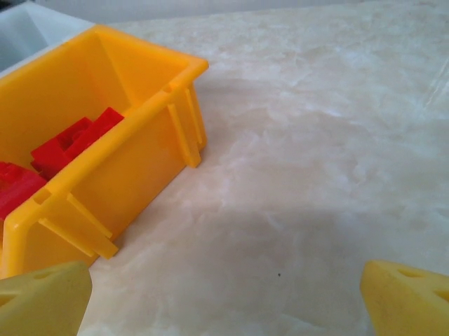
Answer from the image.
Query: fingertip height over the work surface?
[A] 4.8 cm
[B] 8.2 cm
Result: B
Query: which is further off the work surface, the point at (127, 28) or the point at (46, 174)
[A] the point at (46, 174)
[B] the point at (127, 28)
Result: A
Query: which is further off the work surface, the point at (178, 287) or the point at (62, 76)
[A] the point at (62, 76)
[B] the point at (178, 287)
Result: A
